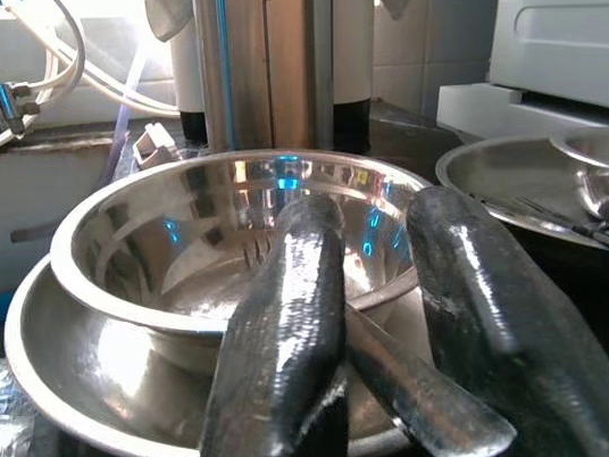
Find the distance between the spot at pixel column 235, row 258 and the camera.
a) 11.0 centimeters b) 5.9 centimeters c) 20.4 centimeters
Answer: c)
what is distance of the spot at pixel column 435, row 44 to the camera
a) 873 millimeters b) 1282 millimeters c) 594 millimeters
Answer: c)
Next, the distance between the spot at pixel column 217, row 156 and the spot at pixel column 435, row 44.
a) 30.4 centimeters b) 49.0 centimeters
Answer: b)
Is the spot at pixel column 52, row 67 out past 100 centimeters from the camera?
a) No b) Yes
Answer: a)
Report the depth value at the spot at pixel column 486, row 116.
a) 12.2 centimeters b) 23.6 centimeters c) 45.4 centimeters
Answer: c)
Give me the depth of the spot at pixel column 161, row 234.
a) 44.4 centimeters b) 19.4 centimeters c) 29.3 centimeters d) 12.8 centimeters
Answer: b)
